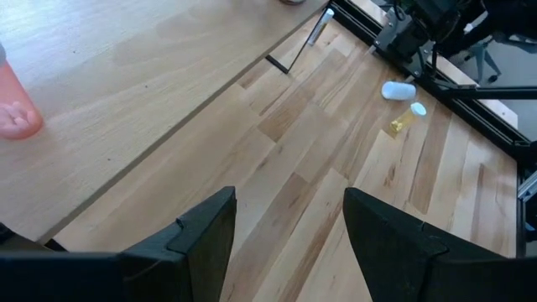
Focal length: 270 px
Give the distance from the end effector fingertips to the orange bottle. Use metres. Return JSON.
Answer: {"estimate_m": 0.161}
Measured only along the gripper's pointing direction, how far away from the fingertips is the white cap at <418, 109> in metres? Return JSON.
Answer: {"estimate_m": 0.370}
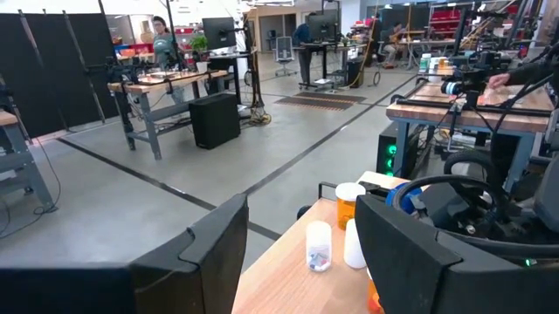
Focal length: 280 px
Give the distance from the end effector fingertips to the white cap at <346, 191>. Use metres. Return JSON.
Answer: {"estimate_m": 0.348}
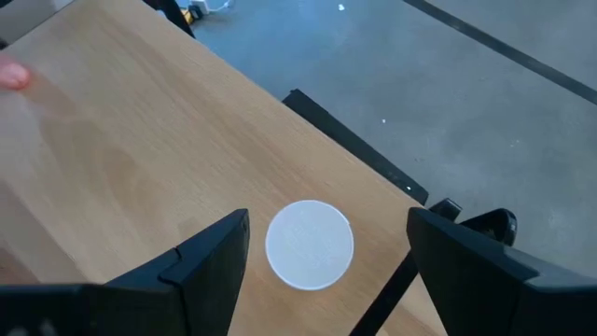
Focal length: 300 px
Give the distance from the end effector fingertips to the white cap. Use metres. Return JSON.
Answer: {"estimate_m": 0.048}
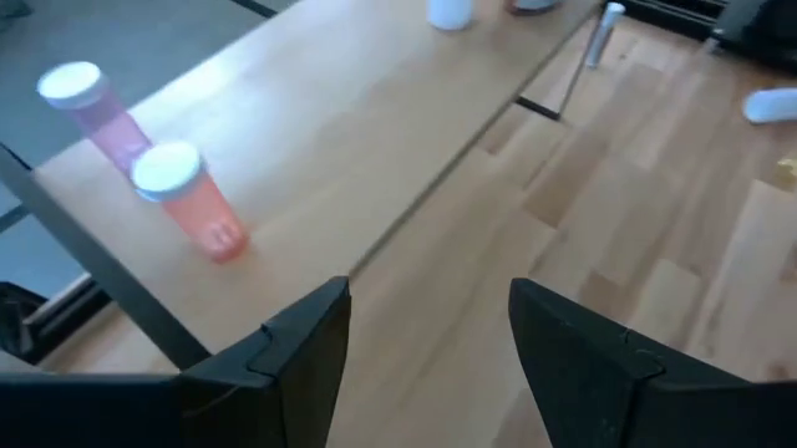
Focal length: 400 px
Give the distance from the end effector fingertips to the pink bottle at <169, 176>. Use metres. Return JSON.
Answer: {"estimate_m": 0.114}
